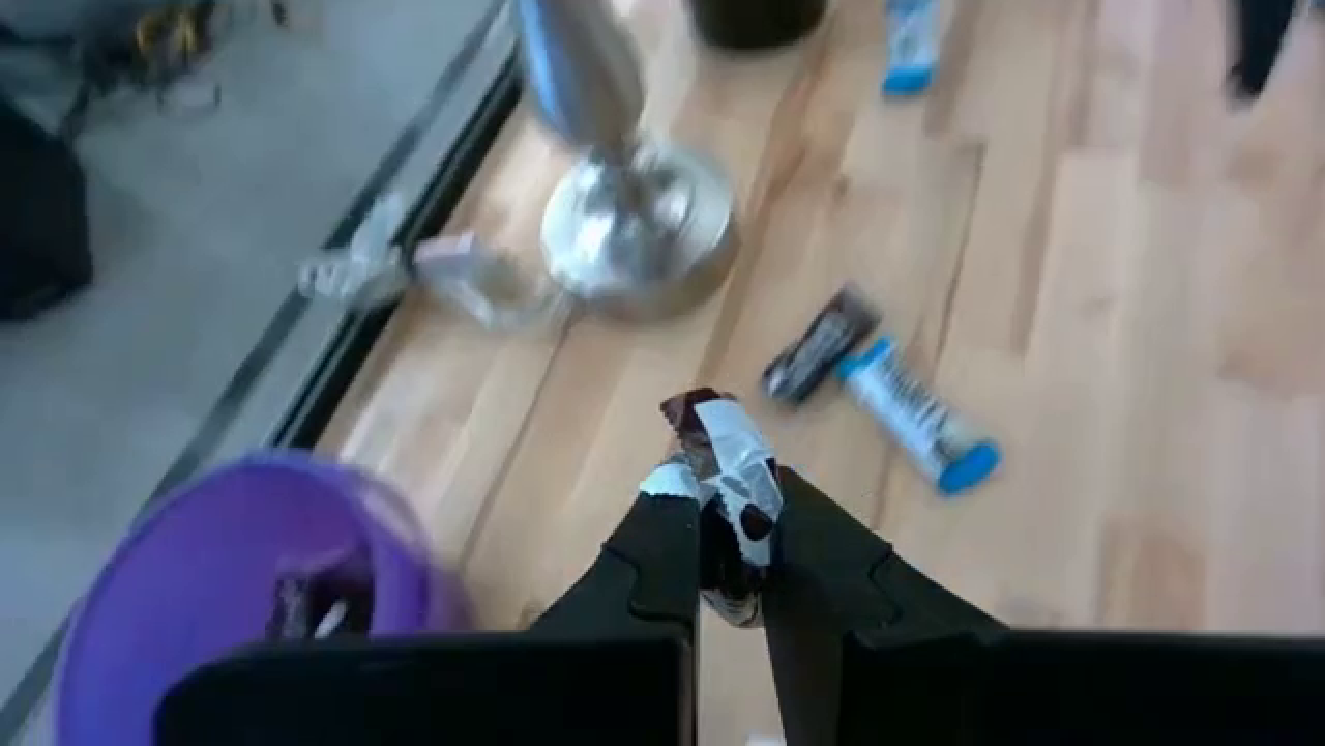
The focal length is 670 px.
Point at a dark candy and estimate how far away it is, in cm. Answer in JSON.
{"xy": [822, 342], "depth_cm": 37.8}
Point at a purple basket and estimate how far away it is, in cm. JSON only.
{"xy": [218, 604], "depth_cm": 32.9}
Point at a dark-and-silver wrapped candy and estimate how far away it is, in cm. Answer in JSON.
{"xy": [719, 444], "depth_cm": 10.1}
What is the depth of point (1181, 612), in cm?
29.6
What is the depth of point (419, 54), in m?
2.075
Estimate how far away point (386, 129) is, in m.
1.941
